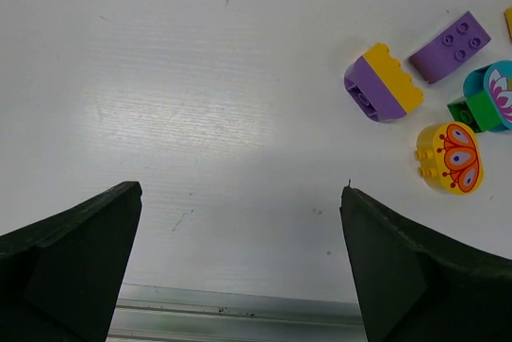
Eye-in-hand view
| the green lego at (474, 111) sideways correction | 0.193 meters to the right |
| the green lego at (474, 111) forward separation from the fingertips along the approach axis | 0.145 meters |
